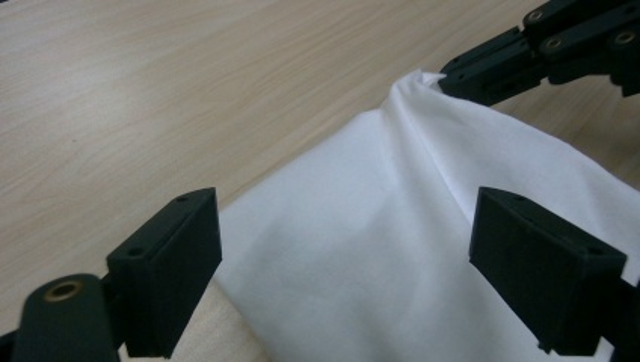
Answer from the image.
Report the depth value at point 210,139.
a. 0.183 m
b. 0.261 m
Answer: a
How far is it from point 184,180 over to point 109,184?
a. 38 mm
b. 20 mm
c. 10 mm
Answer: a
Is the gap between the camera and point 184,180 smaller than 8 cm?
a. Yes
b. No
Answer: b
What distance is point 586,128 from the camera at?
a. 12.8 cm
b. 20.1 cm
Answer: b
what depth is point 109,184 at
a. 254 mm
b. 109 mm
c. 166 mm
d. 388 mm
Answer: c
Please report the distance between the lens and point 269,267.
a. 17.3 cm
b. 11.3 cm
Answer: b
